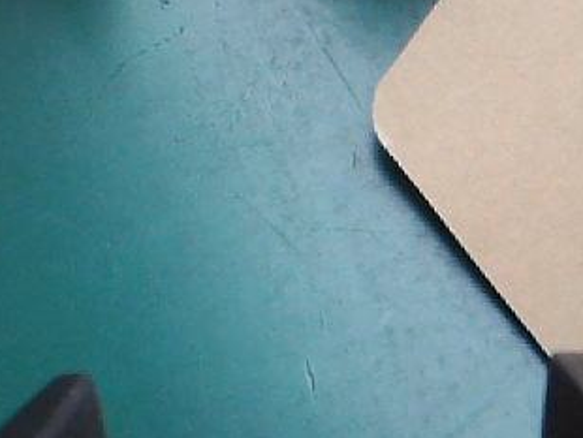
Q1. Depth estimate for the spot at pixel (354, 89), please.
A) 7.3 cm
B) 29.8 cm
C) 14.7 cm
D) 60.4 cm
A1. B)

Q2. How long would a straight line from the spot at pixel (279, 147) to the spot at pixel (219, 211) be?
A) 10.0 cm
B) 5.3 cm
C) 2.8 cm
A2. C)

Q3. Quick one: depth of the spot at pixel (219, 211)?
A) 15.4 cm
B) 28.9 cm
A3. B)

Q4. How far off is the spot at pixel (557, 147) from whoever took this picture?
A) 71.8 cm
B) 28.5 cm
C) 45.3 cm
A4. B)

